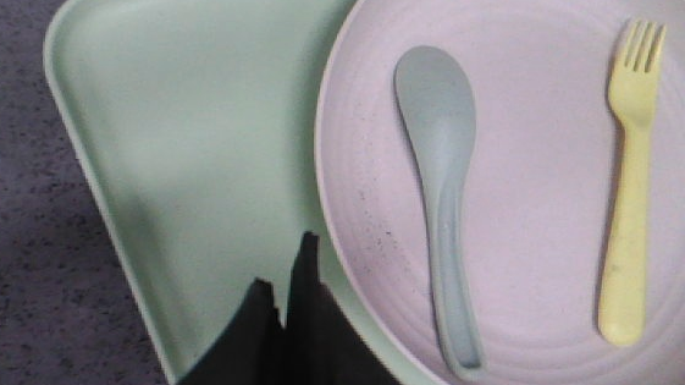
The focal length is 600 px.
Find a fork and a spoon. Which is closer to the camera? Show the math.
Fork: pixel (634, 77), depth: about 30.5 cm
Spoon: pixel (431, 83), depth: about 26.6 cm
Comparison: 26.6 < 30.5
Closer: spoon
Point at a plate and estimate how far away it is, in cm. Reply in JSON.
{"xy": [529, 3], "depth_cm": 29.9}
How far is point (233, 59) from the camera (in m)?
0.26
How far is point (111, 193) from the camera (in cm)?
24.0
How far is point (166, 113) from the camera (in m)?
0.25
